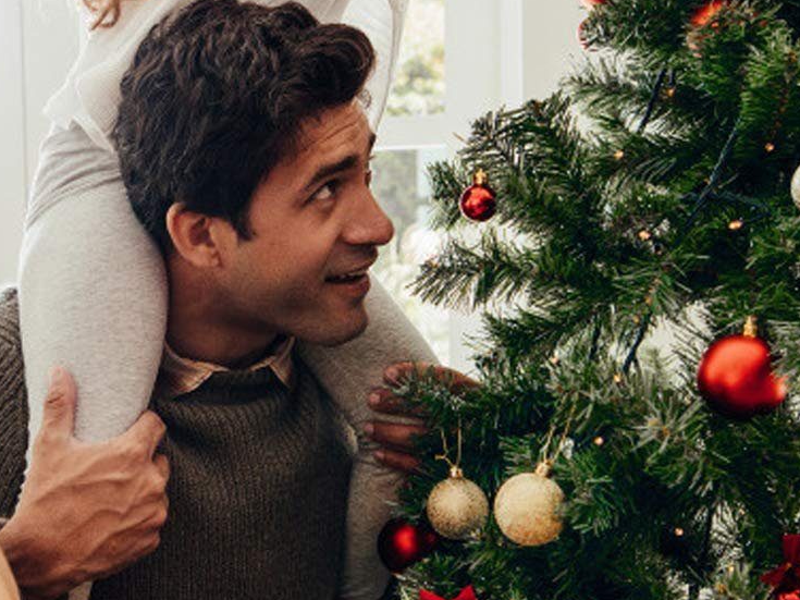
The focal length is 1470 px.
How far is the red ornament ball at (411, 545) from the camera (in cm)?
121.8
